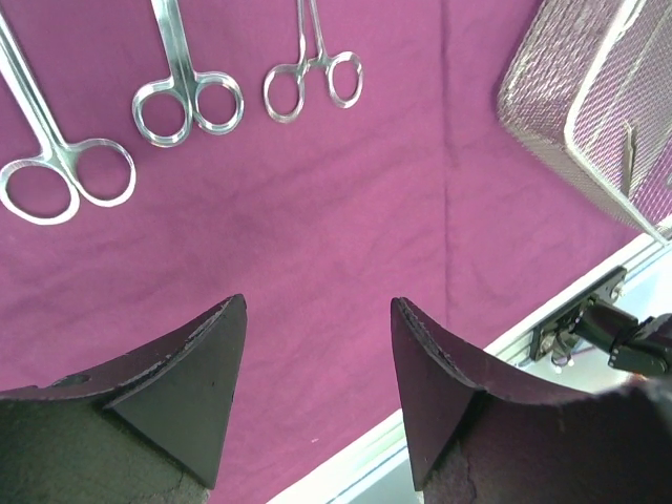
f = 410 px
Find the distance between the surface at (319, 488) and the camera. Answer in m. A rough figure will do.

0.43 m, roughly.

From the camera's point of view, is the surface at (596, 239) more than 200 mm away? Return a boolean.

true

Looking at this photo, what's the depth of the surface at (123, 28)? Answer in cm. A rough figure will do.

It's about 17 cm away.

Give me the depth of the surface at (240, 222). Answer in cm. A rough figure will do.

Somewhere near 24 cm.

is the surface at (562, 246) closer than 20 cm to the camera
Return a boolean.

false

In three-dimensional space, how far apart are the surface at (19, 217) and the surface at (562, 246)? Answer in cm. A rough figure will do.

roughly 50 cm

